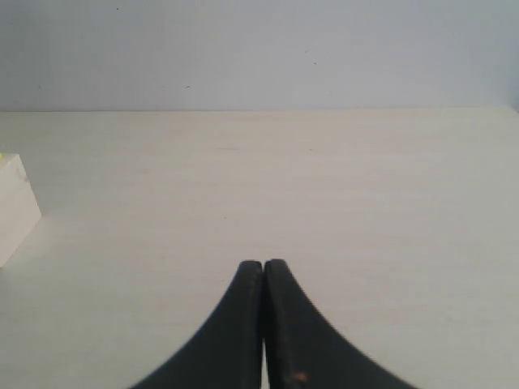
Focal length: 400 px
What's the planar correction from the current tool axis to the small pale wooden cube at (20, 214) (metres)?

It's 0.240 metres to the left and 0.103 metres down in the gripper's frame.

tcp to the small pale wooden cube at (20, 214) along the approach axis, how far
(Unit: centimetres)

About 27.4 centimetres, forward only.

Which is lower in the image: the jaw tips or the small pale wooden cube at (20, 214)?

The jaw tips are lower in the image.

